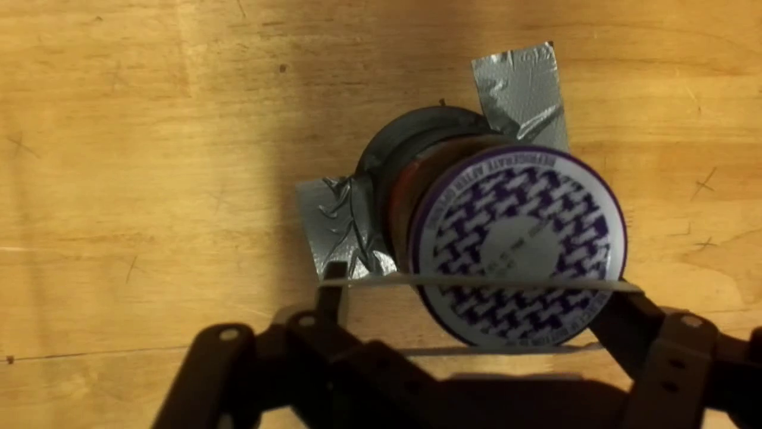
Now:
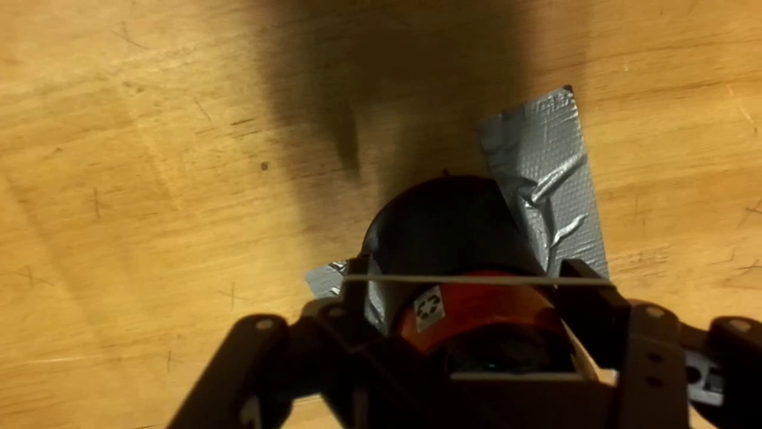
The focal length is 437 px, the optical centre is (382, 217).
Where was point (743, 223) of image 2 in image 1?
[695, 197]
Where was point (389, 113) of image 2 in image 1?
[401, 38]
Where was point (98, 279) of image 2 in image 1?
[88, 158]
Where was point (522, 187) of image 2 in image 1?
[508, 126]
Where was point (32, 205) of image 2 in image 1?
[52, 68]
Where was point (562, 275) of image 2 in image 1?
on the gripper
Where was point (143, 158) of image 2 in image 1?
[174, 40]
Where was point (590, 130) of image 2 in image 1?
[565, 85]
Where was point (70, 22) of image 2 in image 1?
out of view
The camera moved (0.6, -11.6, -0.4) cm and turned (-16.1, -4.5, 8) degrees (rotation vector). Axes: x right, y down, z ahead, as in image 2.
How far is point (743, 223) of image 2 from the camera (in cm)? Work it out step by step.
Match in image 1: (695, 197)
Lens distortion: small
With the camera's turn undone = (695, 197) rotated by (16.1, 4.5, -8) degrees = (760, 10)
Parallax in y = 10 - 223 = -213 px
Pixels from centre = 10 - 217 = -207 px
Depth = (focal length × move down - pixels from centre × move ahead) / parallax = (437 × (-11.6) - (-207) × (-0.4)) / (-213) = (-5069.2 - 82.8) / (-213) = -5152 / (-213) = 24.2 cm
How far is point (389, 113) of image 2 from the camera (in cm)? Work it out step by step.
Match in image 1: (401, 38)
Lens distortion: small
With the camera's turn undone = (401, 38) rotated by (16.1, 4.5, -8) degrees = (403, -134)
Parallax in y = -134 - 113 = -247 px
Pixels from centre = -134 - 217 = -351 px
Depth = (focal length × move down - pixels from centre × move ahead) / parallax = (437 × (-11.6) - (-351) × (-0.4)) / (-247) = (-5069.2 - 140.4) / (-247) = -5209.6 / (-247) = 21.1 cm
